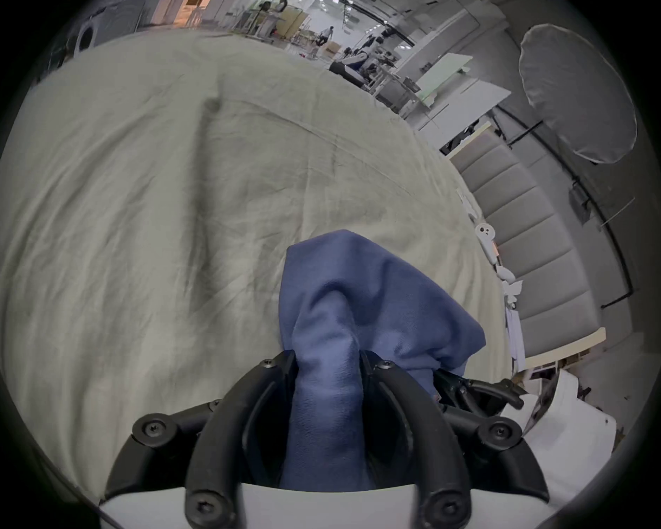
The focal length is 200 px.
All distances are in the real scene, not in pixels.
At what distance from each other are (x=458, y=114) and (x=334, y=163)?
3.14m

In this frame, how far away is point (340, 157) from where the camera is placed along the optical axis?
0.21 m

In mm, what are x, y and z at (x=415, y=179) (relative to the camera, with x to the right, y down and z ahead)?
(154, -155, 322)

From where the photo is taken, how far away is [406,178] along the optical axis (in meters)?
0.29

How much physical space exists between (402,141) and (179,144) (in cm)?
46.8

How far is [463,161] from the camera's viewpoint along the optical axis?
2.807 feet

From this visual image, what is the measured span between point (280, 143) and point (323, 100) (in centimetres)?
22.2

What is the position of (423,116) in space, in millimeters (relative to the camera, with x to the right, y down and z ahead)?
(1648, -2614, 2643)

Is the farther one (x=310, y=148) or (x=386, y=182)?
(x=386, y=182)

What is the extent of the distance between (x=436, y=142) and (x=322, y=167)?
3.09 m

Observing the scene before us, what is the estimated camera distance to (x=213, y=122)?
0.437 ft

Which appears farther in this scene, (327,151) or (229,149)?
(327,151)

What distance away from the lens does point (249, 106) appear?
0.17 metres

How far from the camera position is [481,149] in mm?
743

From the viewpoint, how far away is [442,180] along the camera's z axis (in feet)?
1.49

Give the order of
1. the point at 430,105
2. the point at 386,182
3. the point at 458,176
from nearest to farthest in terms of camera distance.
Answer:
the point at 386,182, the point at 458,176, the point at 430,105

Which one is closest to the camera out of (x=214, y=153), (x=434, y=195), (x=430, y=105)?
(x=214, y=153)

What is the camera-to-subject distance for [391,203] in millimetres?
231

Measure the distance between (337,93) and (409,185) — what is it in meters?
0.30

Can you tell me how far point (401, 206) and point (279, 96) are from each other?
234 millimetres

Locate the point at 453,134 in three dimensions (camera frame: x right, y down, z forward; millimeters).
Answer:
(1650, -1748, 1984)

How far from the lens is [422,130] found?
2.62 metres

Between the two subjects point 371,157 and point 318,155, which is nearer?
point 318,155
